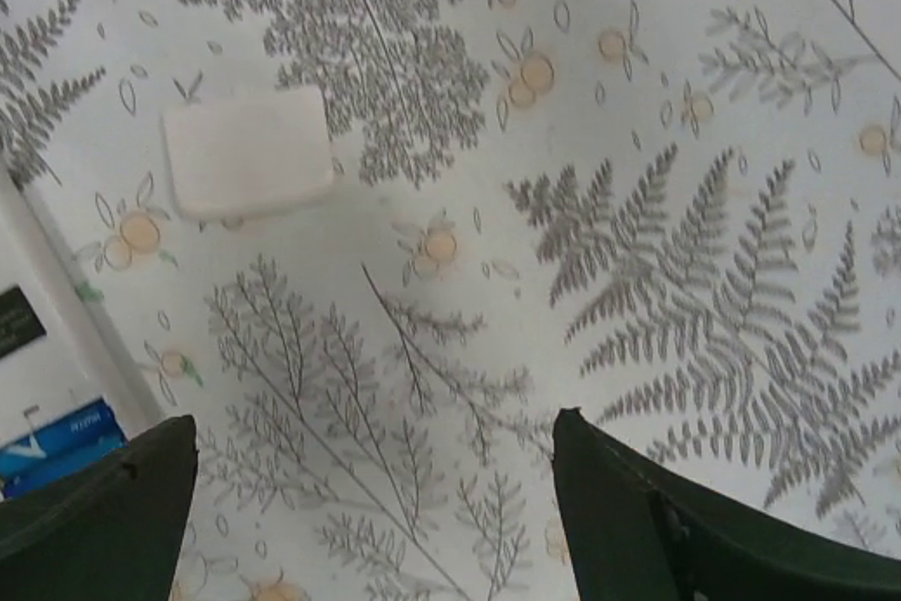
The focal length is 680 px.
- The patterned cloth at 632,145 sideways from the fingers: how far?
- It comes to 7.9cm to the right.
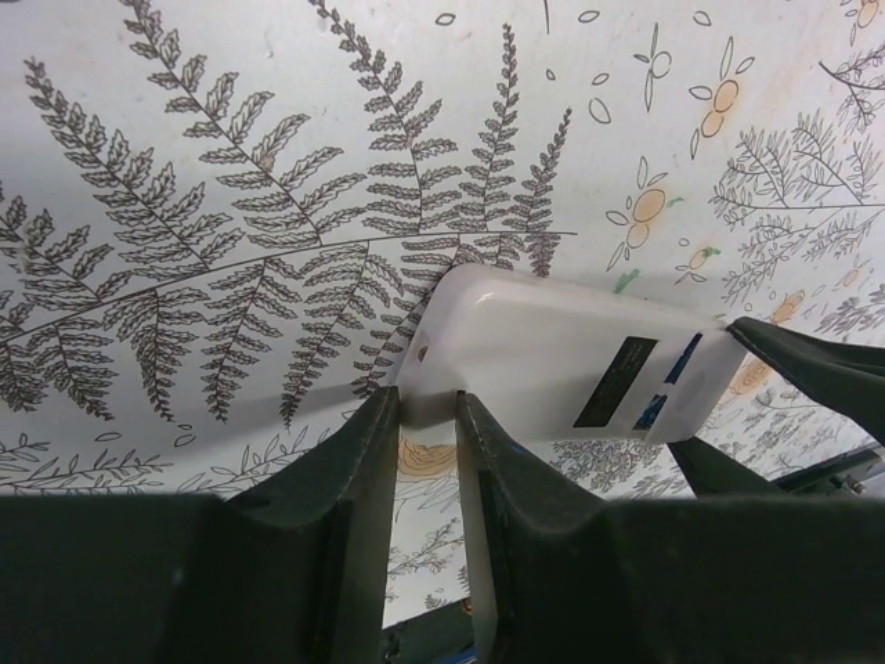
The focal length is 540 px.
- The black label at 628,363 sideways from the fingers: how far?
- It comes to 6.4cm to the right.
